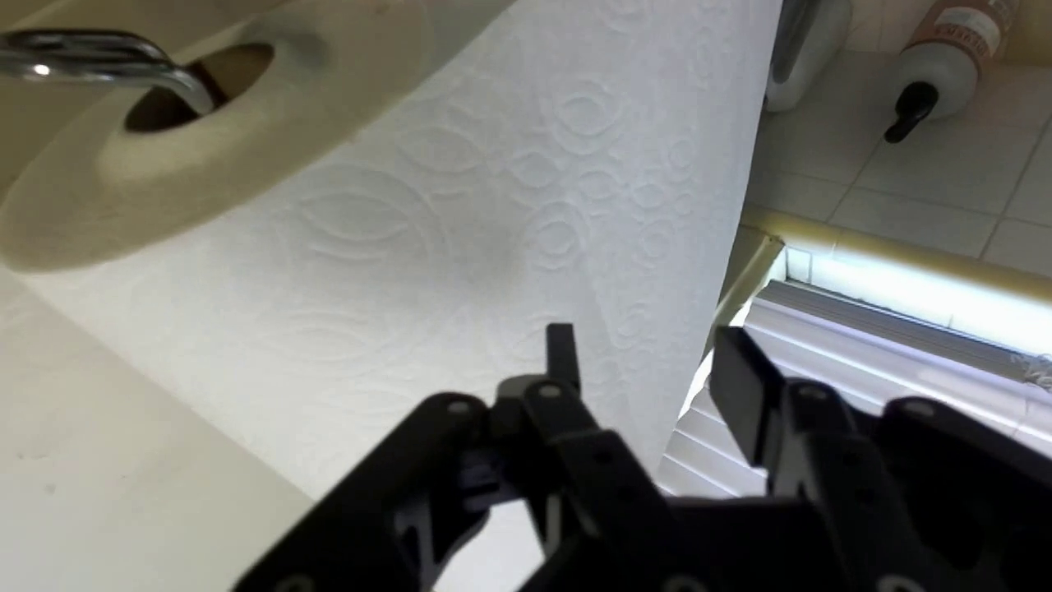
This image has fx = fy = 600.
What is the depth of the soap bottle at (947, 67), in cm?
47.2
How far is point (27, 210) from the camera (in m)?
0.153
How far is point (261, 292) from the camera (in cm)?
14.6
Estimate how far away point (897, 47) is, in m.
0.603
